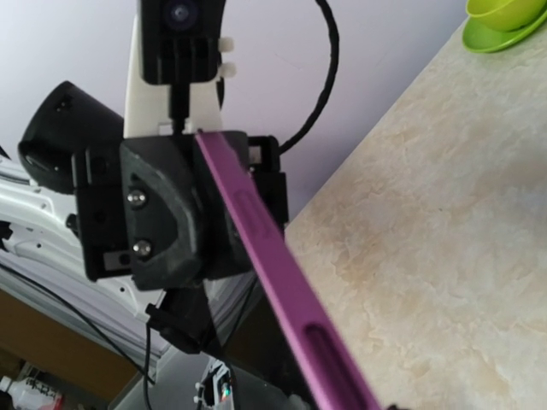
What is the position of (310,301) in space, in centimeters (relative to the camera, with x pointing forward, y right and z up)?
(6.8, 0.7, -1.5)

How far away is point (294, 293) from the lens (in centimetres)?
6.9

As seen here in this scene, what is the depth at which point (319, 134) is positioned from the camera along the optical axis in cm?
70.6

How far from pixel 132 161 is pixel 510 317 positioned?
0.951 ft

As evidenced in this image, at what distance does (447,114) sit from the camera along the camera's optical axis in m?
0.519

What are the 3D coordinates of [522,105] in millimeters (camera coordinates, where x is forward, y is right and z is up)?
(415, 267, 105)

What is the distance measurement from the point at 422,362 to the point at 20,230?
43.1 centimetres

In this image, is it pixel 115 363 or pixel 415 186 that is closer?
pixel 415 186

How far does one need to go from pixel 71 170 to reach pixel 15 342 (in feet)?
4.922

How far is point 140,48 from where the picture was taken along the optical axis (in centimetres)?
17.7

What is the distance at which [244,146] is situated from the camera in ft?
0.615

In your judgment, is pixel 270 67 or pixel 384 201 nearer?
pixel 384 201

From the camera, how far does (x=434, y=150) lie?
1.639ft

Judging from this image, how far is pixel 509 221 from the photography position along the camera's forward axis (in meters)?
0.352

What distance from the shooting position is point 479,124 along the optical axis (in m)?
0.458

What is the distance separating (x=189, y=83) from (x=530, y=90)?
1.295 ft

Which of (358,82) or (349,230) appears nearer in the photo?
(349,230)

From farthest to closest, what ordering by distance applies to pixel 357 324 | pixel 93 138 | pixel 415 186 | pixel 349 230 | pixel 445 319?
1. pixel 349 230
2. pixel 415 186
3. pixel 357 324
4. pixel 445 319
5. pixel 93 138

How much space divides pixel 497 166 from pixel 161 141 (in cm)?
35.4

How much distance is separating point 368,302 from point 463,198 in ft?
0.473

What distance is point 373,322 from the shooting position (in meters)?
0.418

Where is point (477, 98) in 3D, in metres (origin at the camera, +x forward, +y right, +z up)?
(0.486, 0.250, 0.128)

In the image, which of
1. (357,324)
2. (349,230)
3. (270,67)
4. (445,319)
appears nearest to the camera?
(445,319)
